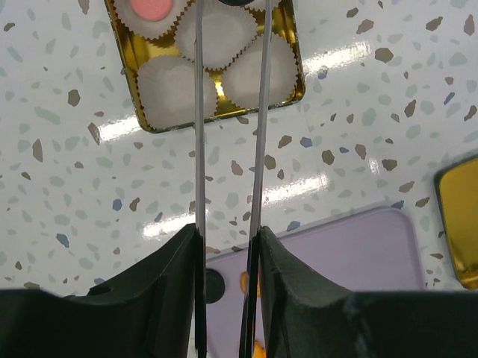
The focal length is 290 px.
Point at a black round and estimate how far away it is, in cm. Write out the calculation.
Position in the image: (214, 280)
Edge pixels: (215, 270), (216, 301)
Span in pixels = sqrt((216 - 215)^2 + (301 - 270)^2) = 31 px
Real span: about 4.2 cm
Depth = focal length * real span / span in pixels = 290 * 4.2 / 31 = 39.3 cm
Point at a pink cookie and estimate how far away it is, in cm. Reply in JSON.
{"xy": [153, 14], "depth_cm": 29.6}
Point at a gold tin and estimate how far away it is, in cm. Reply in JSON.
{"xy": [457, 183], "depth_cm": 35.9}
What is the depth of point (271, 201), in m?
0.366
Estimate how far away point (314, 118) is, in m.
0.343
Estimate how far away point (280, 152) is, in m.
0.352
